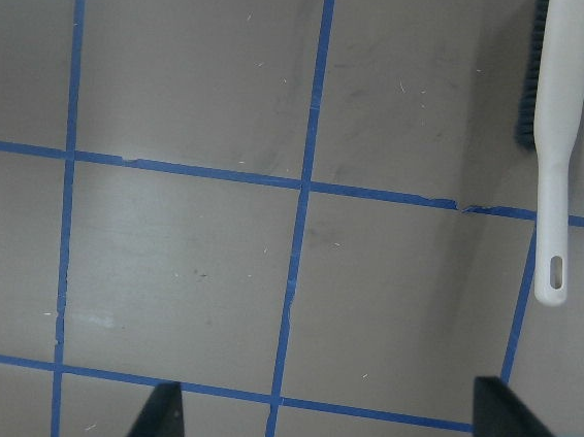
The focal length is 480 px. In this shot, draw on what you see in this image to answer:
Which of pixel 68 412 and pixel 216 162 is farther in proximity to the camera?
pixel 68 412

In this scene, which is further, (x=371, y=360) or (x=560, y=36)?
(x=371, y=360)

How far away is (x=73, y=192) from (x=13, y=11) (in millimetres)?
186

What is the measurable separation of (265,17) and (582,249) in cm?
39.1

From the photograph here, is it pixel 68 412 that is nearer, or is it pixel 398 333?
pixel 398 333

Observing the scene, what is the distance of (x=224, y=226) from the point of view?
49.6cm

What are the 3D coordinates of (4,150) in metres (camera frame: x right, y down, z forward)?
(-0.298, -0.070, 0.494)

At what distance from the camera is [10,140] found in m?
0.49

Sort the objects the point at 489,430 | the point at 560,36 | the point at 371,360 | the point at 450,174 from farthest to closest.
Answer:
the point at 371,360 → the point at 450,174 → the point at 560,36 → the point at 489,430

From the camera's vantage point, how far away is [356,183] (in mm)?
483

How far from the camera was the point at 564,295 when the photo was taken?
399mm

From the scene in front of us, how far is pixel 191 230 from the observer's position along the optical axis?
1.636ft

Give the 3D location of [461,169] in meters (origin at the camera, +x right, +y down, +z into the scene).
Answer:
(0.168, -0.049, 0.476)

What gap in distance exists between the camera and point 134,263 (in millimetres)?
508

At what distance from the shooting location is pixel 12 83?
0.48 meters

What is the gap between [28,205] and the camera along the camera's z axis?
50.3cm

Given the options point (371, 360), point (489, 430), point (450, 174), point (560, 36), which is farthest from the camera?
point (371, 360)

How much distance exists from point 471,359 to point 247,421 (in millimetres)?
253

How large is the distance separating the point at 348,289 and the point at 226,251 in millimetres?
133

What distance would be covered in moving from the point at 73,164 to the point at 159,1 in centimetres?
18.5

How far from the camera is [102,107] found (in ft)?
1.58

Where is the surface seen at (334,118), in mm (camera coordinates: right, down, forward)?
(42, -99, 473)

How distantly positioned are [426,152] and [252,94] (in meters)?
0.18
